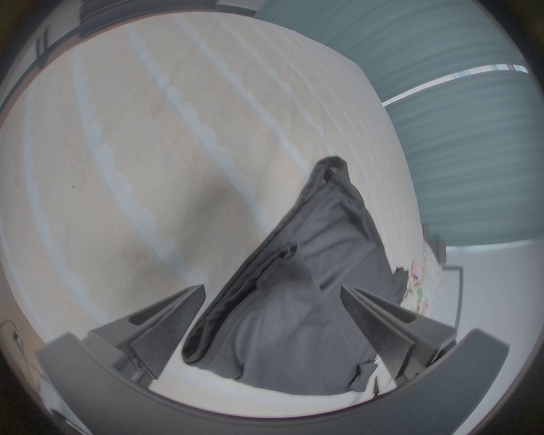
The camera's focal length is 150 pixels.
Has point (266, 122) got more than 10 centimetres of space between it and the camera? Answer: yes
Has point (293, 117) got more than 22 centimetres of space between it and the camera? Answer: no
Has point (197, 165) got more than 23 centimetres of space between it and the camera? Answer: no
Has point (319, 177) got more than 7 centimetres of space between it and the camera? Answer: yes
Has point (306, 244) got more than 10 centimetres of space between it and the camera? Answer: yes
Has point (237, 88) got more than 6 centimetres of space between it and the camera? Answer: yes
